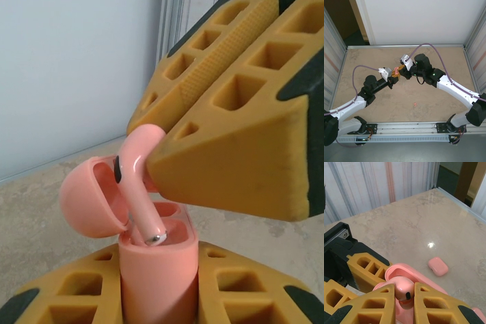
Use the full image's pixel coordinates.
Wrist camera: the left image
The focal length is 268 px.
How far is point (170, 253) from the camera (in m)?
0.061
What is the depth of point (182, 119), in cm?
6.9
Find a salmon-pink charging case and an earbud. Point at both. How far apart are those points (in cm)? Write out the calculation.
Salmon-pink charging case: pixel (158, 270), depth ≈ 6.1 cm
Earbud: pixel (135, 177), depth ≈ 6.8 cm
Offset across the image ≈ 2.2 cm
Depth offset = 6.8 - 6.1 = 0.7 cm
Total distance = sqrt(offset across the image^2 + depth offset^2) = sqrt(2.2^2 + 0.7^2) = 2.3 cm
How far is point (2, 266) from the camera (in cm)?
36.5
